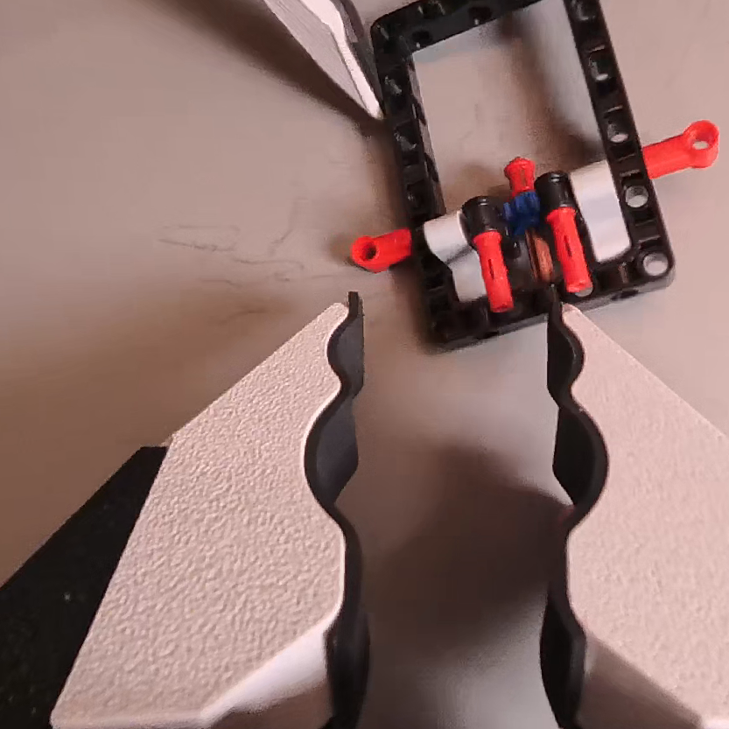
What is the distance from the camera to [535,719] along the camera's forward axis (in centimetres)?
14.4

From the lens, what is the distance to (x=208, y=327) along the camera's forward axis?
7.55 inches

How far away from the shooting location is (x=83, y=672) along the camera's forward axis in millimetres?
70

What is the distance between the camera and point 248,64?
21.0 centimetres

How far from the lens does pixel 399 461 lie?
0.167 metres

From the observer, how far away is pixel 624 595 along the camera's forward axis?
0.070 meters

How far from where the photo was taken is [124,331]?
199 mm
